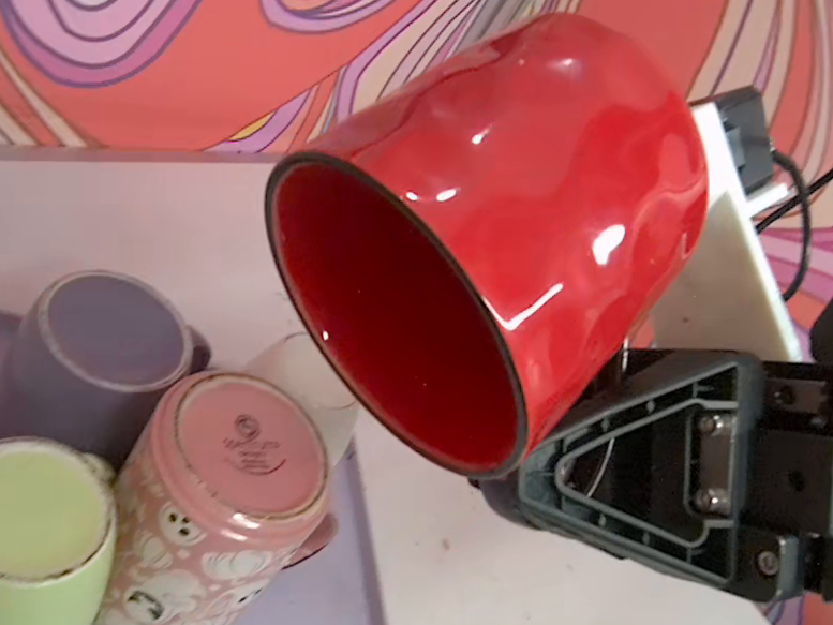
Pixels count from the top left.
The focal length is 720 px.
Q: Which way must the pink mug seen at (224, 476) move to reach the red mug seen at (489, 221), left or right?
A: Right
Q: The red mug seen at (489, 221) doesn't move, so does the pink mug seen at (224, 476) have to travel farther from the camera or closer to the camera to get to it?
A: Closer
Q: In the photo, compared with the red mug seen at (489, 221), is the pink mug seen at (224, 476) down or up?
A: Down
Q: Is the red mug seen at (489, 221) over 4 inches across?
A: No
